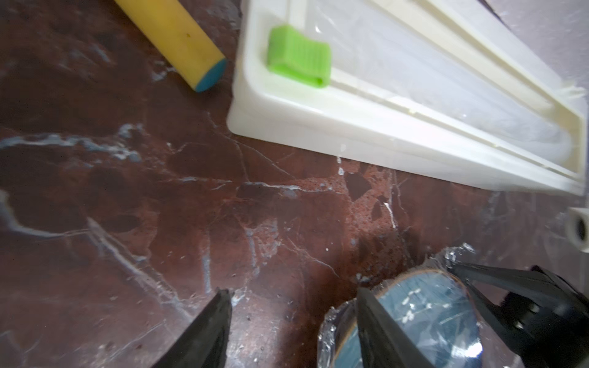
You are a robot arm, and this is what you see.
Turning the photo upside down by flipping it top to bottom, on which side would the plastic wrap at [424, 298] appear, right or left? right
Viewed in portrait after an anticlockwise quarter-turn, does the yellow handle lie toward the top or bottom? bottom
